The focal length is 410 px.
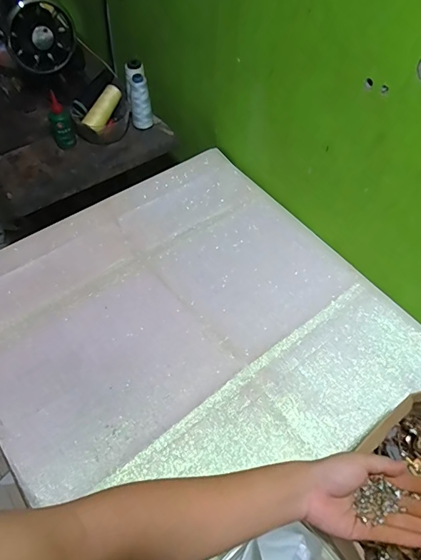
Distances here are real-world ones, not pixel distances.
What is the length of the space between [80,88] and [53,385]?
76.1 cm

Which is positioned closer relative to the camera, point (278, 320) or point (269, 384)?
point (269, 384)

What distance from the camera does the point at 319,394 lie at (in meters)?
0.594

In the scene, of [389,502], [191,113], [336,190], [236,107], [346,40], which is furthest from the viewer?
[191,113]

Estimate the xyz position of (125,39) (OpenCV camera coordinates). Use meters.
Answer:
(-0.223, -0.630, 1.071)

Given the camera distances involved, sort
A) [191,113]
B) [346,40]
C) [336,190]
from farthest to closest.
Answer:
1. [191,113]
2. [336,190]
3. [346,40]

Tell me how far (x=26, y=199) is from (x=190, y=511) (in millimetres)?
680

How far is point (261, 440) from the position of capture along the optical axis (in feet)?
1.818

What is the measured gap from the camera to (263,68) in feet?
2.266

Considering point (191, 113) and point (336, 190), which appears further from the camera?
point (191, 113)

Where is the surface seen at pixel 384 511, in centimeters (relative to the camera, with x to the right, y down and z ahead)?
(16.5, 21.9, 38.8)

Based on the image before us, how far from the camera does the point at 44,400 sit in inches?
23.03

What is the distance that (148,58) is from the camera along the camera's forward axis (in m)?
1.004

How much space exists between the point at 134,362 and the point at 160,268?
0.179m

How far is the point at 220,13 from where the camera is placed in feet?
2.399

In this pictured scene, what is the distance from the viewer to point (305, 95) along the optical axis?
64.4 cm

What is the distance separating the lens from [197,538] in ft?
1.102

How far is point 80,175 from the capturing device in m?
0.866

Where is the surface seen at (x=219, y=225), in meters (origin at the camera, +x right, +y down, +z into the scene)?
(0.017, -0.104, 0.782)

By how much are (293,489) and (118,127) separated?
0.801 meters

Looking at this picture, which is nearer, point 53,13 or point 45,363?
point 45,363

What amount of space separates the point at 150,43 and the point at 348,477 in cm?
98.9

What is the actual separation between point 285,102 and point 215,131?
236 mm
